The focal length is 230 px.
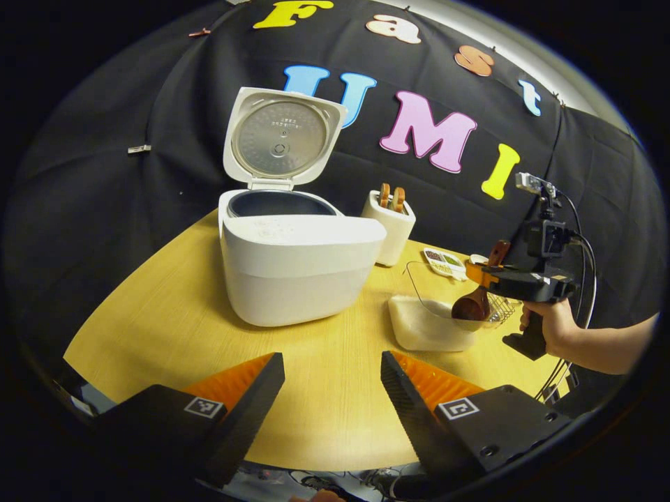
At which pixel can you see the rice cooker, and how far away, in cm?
(294, 265), 24.4 cm

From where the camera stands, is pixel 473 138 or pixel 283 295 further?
pixel 473 138

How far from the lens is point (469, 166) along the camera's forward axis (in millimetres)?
711

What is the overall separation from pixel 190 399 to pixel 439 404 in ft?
0.37

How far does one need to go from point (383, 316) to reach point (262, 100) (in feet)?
1.76

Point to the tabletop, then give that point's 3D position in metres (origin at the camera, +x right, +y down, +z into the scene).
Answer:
[175,328], at (-0.250, 0.136, 0.264)

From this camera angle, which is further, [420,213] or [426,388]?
[420,213]

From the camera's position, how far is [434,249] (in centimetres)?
75.4

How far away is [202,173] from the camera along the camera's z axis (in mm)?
672

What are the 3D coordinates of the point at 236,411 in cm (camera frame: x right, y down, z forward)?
(-4.4, 8.2, 6.8)

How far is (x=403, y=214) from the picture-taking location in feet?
1.86

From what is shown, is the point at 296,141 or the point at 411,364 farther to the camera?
the point at 296,141

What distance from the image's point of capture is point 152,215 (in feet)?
2.13

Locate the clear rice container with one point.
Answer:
(430, 324)

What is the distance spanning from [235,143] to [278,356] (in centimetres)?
42.9

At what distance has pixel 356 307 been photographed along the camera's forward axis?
1.408 ft

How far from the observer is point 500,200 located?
781 millimetres

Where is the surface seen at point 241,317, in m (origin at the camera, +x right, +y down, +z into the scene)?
(-0.140, 0.112, 0.298)

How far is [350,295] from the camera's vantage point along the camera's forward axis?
33.9 cm

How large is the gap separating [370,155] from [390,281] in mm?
492
